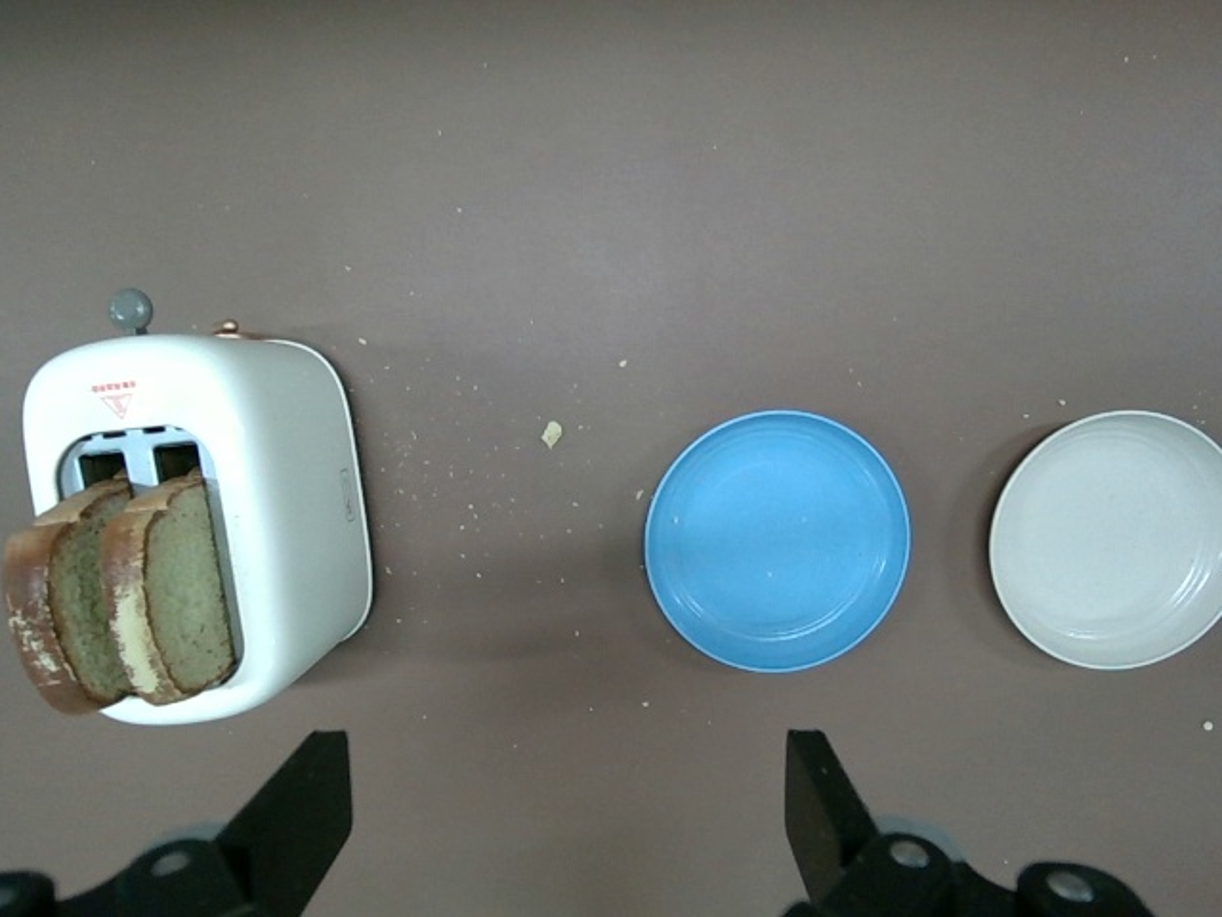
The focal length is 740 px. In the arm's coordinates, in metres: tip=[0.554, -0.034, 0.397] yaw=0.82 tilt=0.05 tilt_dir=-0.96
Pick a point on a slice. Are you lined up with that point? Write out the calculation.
Slice: pixel (52, 587)
Going straight down, the gripper lands at: (609, 477)
Offset right in the image ≈ -0.255 m
Offset up in the image ≈ -0.012 m
Image right, in the arm's axes = (cos(yaw), sin(yaw)) = (cos(0.82), sin(0.82)) = (0.682, 0.731)
Image up, in the arm's axes = (-sin(yaw), cos(yaw)) = (-0.731, 0.682)
Move = offset right · image right + offset up · image up = -0.255 · (0.682, 0.731) + (-0.012) · (-0.731, 0.682) = (-0.165, -0.195) m
New position = tip + move = (0.554, -0.034) + (-0.165, -0.195) = (0.389, -0.229) m
Length of the move = √((-0.165)² + (-0.195)²) = 0.255 m
Lined up (within 0.02 m)? 0.255 ≥ 0.02, so no
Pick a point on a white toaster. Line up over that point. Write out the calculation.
White toaster: pixel (243, 409)
Going straight down, the gripper lands at: (609, 477)
Offset right in the image ≈ -0.197 m
Offset up in the image ≈ 0.064 m
Image right, in the arm's axes = (cos(yaw), sin(yaw)) = (cos(0.82), sin(0.82)) = (0.682, 0.731)
Image up, in the arm's axes = (-sin(yaw), cos(yaw)) = (-0.731, 0.682)
Move = offset right · image right + offset up · image up = -0.197 · (0.682, 0.731) + 0.064 · (-0.731, 0.682) = (-0.181, -0.100) m
New position = tip + move = (0.554, -0.034) + (-0.181, -0.100) = (0.373, -0.134) m
Length of the move = √((-0.181)² + (-0.100)²) = 0.207 m
Lined up before the move (within 0.02 m)? 0.207 ≥ 0.02, so no
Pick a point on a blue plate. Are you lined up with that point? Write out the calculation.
Blue plate: pixel (778, 535)
Going straight down, the gripper lands at: (609, 477)
Offset right in the image ≈ 0.128 m
Offset up in the image ≈ -0.048 m
Image right, in the arm's axes = (cos(yaw), sin(yaw)) = (cos(0.82), sin(0.82)) = (0.682, 0.731)
Image up, in the arm's axes = (-sin(yaw), cos(yaw)) = (-0.731, 0.682)
Move = offset right · image right + offset up · image up = 0.128 · (0.682, 0.731) + (-0.048) · (-0.731, 0.682) = (0.122, 0.061) m
New position = tip + move = (0.554, -0.034) + (0.122, 0.061) = (0.676, 0.027) m
Length of the move = √(0.122² + 0.061²) = 0.136 m
Lined up (within 0.02 m)? 0.136 ≥ 0.02, so no
